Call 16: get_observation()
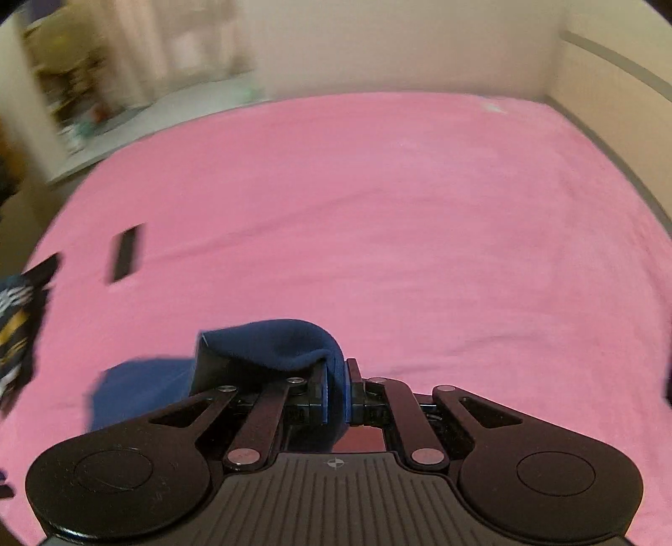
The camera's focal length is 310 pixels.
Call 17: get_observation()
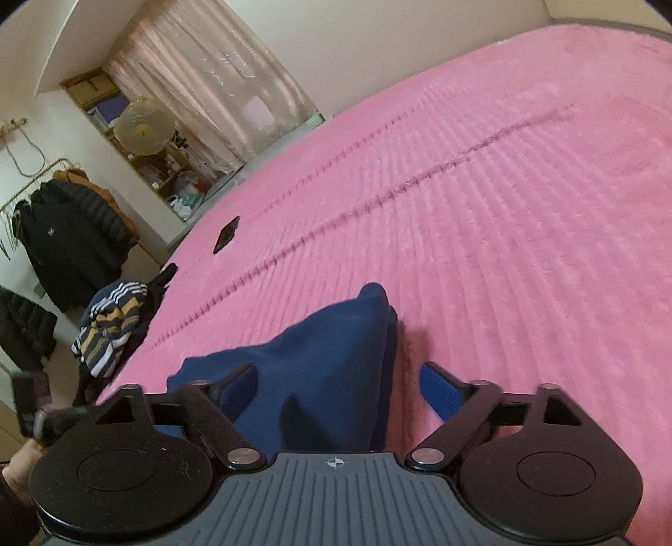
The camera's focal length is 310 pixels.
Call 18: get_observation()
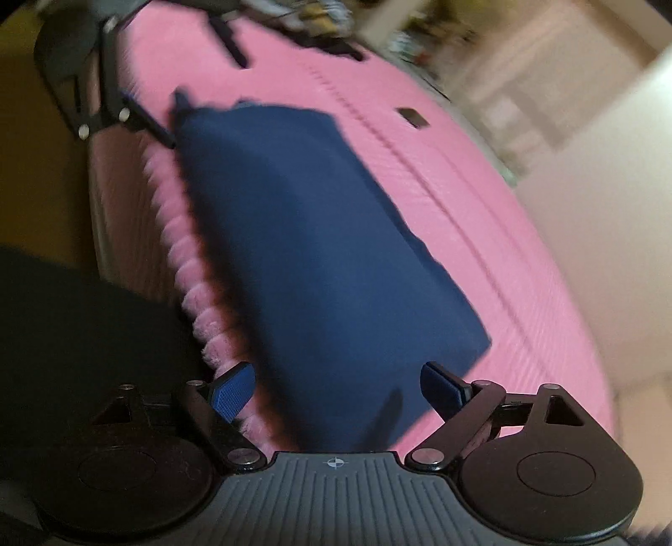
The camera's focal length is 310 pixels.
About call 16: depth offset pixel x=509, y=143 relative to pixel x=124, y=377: 25.5cm
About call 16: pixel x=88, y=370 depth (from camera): 36.1cm
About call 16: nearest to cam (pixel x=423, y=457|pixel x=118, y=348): pixel x=423, y=457
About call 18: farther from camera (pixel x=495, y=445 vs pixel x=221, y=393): pixel x=221, y=393
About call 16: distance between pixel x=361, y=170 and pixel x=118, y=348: 50.0cm
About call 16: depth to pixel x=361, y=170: 53.8cm
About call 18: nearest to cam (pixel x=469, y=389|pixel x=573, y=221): pixel x=469, y=389
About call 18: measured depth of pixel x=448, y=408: 10.0cm
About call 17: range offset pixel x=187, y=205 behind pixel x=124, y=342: 172.2cm
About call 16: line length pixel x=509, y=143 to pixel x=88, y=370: 91.2cm
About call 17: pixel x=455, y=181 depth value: 34.4cm
